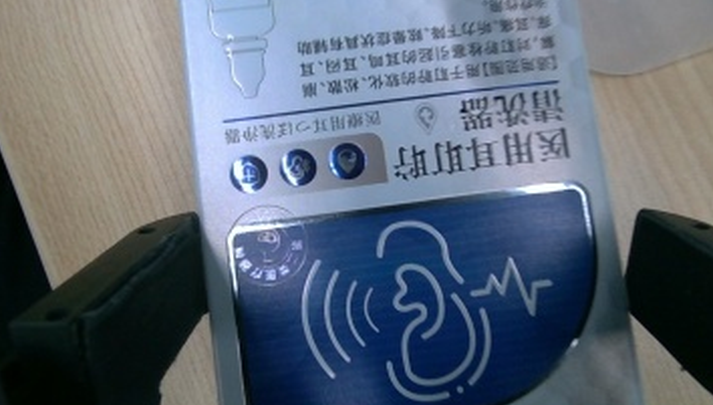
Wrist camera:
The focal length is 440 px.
Question: Please give distance of the box seen at (383,154) from pixel (333,59). In centimeters, please. Reply in plain English.
Answer: It's about 2.3 cm.

Question: Please give distance of pixel (395,335) from pixel (75,99). In centimeters, please. Reply in plain English.
Answer: It's about 11.2 cm.

Question: Please give distance of pixel (67,75) from pixel (325,95). In centimeters, please. Reply in plain English.
Answer: It's about 8.5 cm.

Question: Please give distance of pixel (693,206) from pixel (397,403). In centimeters, please. Reply in plain English.
Answer: It's about 10.8 cm.

Question: Estimate the camera's range to the box seen at (383,154). In centimeters, please. Reply in plain English.
Answer: Roughly 9.2 cm from the viewpoint.

Question: Which sits further from the lens, pixel (75,99) or pixel (325,95)? Reply in plain English.
Answer: That would be pixel (75,99).

Question: the depth at pixel (395,335) (centimeters)? Reply in plain English.
Answer: Roughly 8.8 cm from the viewpoint.

Question: Give me the range from the camera to pixel (693,206). In centimeters, please. Reply in plain English.
Answer: Pixel (693,206) sits about 12.6 cm away.

